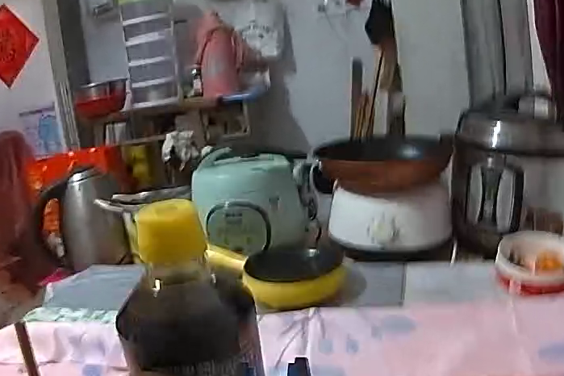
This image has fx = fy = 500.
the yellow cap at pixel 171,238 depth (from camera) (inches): 9
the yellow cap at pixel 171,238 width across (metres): 0.03
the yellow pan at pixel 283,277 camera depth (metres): 0.69
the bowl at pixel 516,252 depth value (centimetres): 63
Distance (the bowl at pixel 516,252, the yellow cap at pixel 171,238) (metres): 0.56
